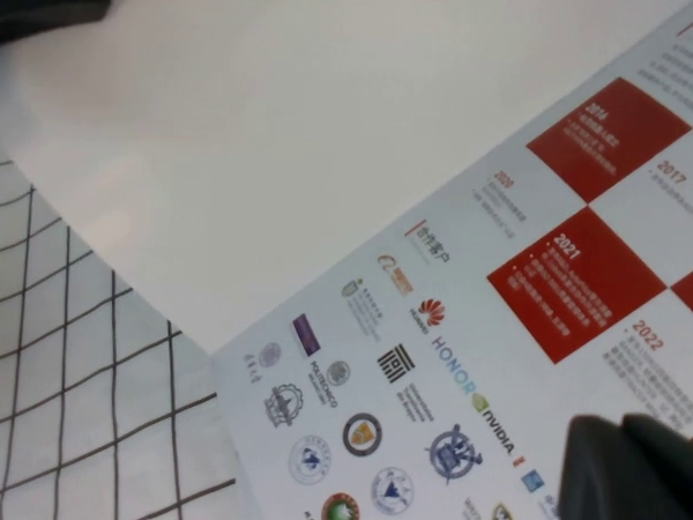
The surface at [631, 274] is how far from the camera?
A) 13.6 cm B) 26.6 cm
B
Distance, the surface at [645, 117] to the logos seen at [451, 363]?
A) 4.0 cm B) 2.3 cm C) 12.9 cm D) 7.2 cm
C
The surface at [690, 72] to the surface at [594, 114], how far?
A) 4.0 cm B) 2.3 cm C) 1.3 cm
A
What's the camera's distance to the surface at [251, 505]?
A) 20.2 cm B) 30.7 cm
B
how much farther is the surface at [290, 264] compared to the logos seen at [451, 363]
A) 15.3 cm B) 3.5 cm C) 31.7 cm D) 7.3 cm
D
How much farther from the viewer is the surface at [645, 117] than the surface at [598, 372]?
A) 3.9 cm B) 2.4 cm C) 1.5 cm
A
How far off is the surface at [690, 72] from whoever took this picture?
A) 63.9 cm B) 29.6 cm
B
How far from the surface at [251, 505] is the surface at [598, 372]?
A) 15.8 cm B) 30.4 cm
A
